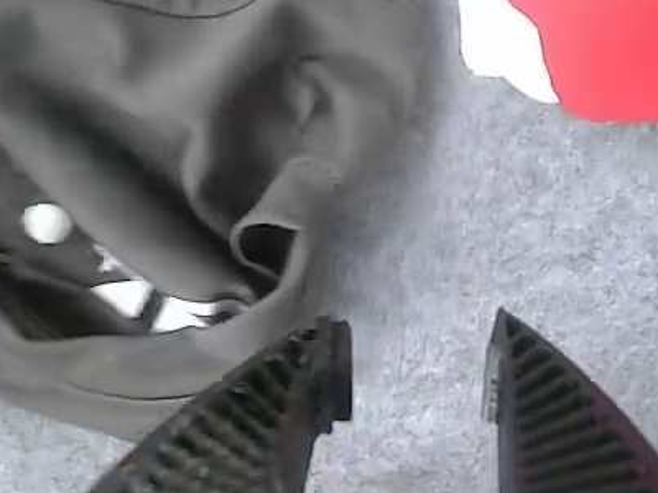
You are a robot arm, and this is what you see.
Where along the depth axis is the surface at (430, 390), counting from the camera?
About 0.248m
In this image, is the surface at (213, 449) over 0.21m away from the camera?
No
the depth at the surface at (347, 105)?
About 0.207m
